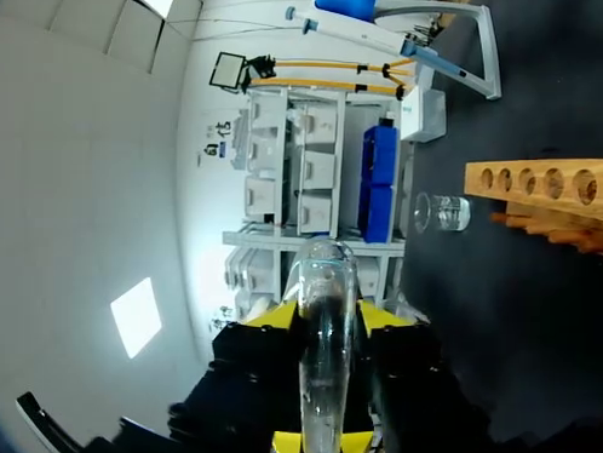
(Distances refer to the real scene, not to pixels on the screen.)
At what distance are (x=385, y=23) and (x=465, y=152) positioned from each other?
2504 millimetres

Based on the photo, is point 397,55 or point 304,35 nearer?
point 397,55

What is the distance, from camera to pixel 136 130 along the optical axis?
1.75 metres

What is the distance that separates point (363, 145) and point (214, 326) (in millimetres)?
2655

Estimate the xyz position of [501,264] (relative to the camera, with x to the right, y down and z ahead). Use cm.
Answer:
(26.4, 5.7, 26.2)

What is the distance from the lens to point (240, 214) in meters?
2.50

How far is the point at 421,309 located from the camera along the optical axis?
1.779 feet

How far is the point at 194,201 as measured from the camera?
2.53 meters

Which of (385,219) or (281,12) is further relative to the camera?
(281,12)

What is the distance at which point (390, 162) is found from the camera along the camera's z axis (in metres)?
1.66

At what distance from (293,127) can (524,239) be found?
2024mm

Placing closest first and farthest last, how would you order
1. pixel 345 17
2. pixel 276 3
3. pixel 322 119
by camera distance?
pixel 345 17, pixel 322 119, pixel 276 3

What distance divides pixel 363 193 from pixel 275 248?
0.92 m

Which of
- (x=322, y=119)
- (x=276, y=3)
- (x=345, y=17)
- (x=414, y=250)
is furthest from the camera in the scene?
(x=276, y=3)

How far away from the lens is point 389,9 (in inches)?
9.08

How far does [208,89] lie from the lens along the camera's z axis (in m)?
2.25

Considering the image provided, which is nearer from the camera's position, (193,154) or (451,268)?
(451,268)

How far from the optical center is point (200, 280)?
8.992 ft

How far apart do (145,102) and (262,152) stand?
1.25 metres

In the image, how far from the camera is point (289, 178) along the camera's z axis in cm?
223.7

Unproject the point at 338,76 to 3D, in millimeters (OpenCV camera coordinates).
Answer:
(313, -1376, 2053)

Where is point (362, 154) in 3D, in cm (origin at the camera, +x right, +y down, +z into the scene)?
(55.5, -66.2, 223.6)

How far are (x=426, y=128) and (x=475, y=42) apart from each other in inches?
8.21
